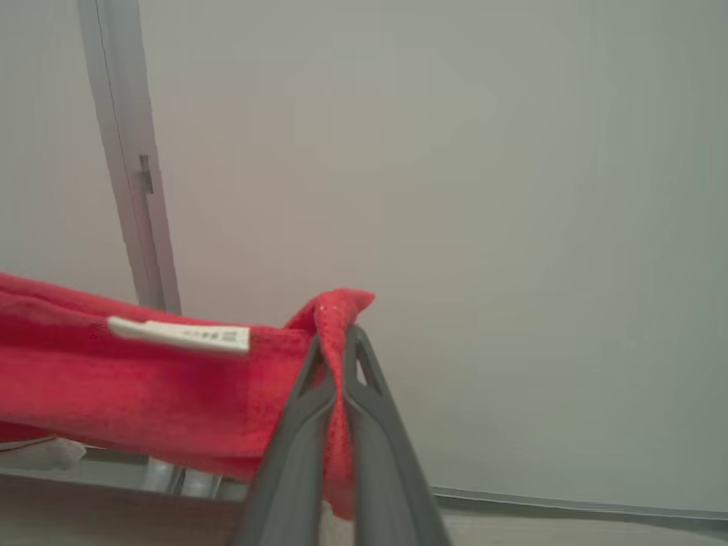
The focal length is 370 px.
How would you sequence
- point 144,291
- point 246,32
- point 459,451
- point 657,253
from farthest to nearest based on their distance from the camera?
1. point 459,451
2. point 144,291
3. point 657,253
4. point 246,32

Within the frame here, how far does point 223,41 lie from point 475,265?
301mm

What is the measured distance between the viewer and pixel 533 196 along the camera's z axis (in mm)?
357

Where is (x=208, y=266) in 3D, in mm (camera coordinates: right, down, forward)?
(-168, -7, 392)

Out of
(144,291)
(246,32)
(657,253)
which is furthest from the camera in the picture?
(144,291)

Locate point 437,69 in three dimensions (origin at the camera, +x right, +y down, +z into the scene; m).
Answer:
(0.058, -0.162, 0.316)

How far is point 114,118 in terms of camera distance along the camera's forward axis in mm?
340

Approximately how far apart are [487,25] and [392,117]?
0.311ft

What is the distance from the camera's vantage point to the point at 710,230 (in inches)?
14.47

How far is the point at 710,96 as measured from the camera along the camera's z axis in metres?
0.32

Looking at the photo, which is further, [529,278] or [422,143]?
[529,278]

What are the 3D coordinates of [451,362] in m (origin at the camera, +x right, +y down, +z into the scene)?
(0.102, 0.106, 0.439)

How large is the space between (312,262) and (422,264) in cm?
11.3

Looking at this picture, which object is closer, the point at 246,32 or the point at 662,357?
the point at 246,32

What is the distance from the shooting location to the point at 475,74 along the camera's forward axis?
31.7 cm

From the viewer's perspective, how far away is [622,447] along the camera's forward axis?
497mm

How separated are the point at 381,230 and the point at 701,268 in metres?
0.32

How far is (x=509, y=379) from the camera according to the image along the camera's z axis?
0.45 metres

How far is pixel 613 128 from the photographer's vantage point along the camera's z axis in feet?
1.09

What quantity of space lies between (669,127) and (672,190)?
0.06 metres

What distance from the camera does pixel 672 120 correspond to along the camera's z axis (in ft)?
1.08

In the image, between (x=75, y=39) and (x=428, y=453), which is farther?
(x=428, y=453)

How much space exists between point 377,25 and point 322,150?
0.336 feet
